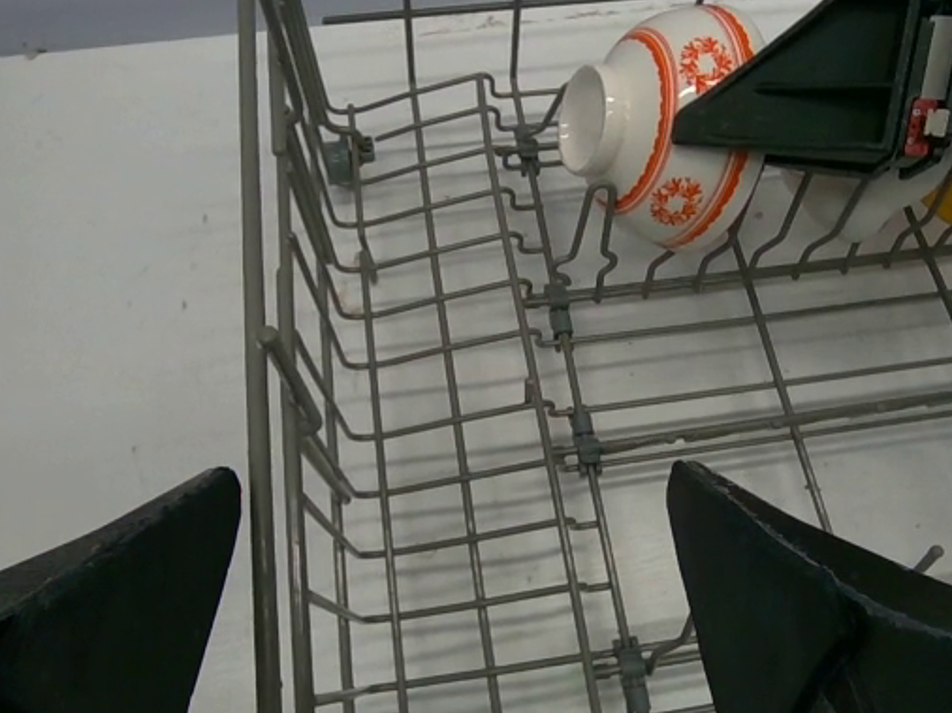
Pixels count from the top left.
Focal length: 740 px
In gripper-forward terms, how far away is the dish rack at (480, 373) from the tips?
18.1 centimetres
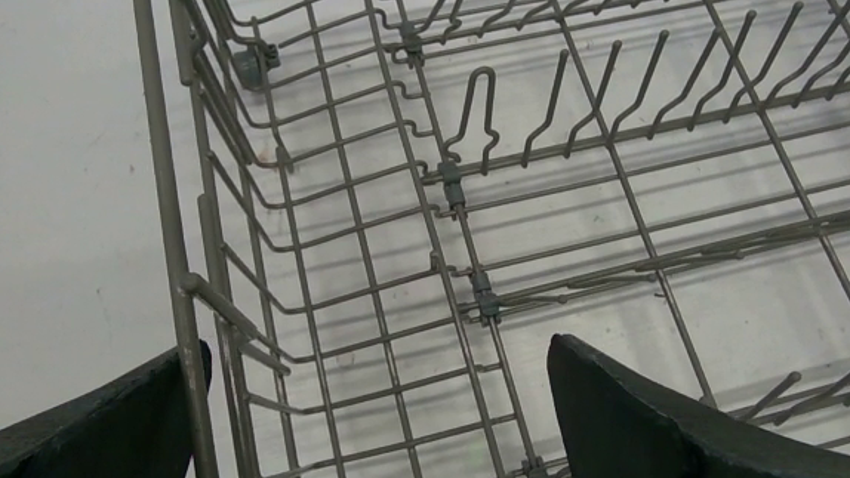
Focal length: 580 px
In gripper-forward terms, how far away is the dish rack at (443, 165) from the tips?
20.9 centimetres
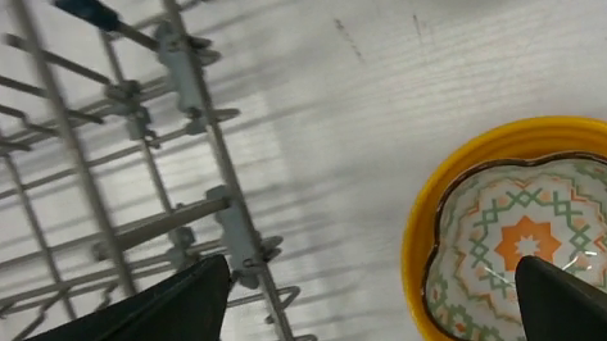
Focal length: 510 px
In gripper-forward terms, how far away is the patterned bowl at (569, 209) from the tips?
5.9 centimetres
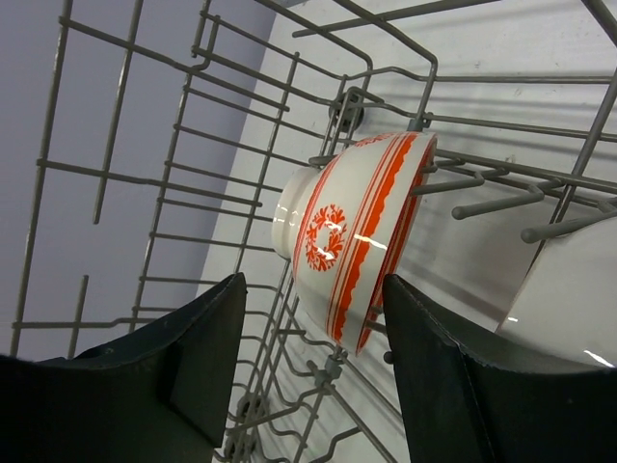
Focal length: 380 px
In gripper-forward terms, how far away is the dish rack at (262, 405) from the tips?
3.8 centimetres
